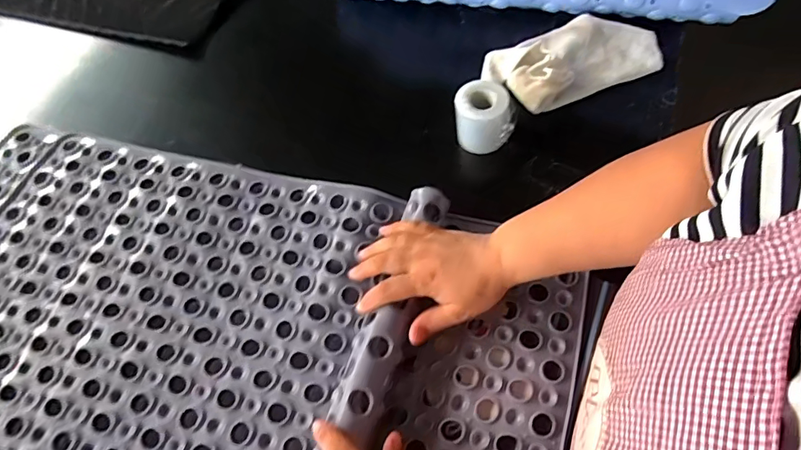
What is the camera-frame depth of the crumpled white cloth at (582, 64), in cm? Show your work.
Opposite edges: (504, 85), (652, 31)
Actual size parallel to the image plane ≈ 21.8 cm
Size in the image = √((652 - 504)² + (85 - 31)²) = 158 px
Focal length ≈ 470 px
Depth = focal length × actual size / size in the image = 470 × 21.8 / 158 = 64.8 cm
